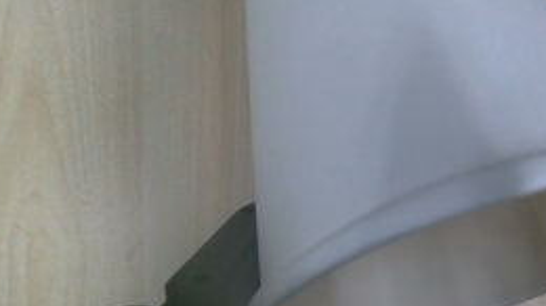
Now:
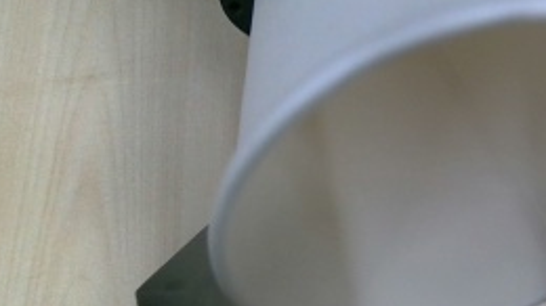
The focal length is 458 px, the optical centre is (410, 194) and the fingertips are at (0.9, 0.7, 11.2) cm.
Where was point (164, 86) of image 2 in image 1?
out of view
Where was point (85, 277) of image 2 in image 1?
[39, 196]
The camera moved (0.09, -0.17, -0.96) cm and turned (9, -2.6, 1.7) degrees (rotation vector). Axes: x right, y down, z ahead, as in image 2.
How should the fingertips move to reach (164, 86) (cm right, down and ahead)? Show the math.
Same point in image 1: out of view, so can't triangulate
Estimated depth: about 18.8 cm
Right of the camera = (x - centre x) * depth / focal length = (164 - 410) * 18.8 / 458 = -10.1 cm
Down from the camera = (y - centre y) * depth / focal length = (86 - 194) * 18.8 / 458 = -4.4 cm
Offset = (right, down, depth) - fingertips = (-10.1, -4.4, 18.8) - (0.9, 0.7, 11.2) = (-11.0, -5.1, 7.6) cm
Between the fingers? no
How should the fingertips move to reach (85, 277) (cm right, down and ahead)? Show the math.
Same point in image 1: (39, 196)
Lens distortion: small
Without the rotation = (39, 196) rotated by (-9, 2.6, -1.7) degrees = (68, 278)
Parallax in x = 68 - 85 = -17 px
Pixels from centre = 68 - 410 = -342 px
Depth = (focal length * move right - pixels from centre * move ahead) / parallax = (458 * 0.09 - (-342) * (-0.96)) / (-17) = (41.22 - 328.32) / (-17) = -287.1 / (-17) = 16.9 cm
Right of the camera: about -12.2 cm
Down from the camera: about 3.1 cm
Offset = (right, down, depth) - fingertips = (-12.2, 3.1, 16.9) - (0.9, 0.7, 11.2) = (-13.1, 2.4, 5.7) cm
Between the fingers? no
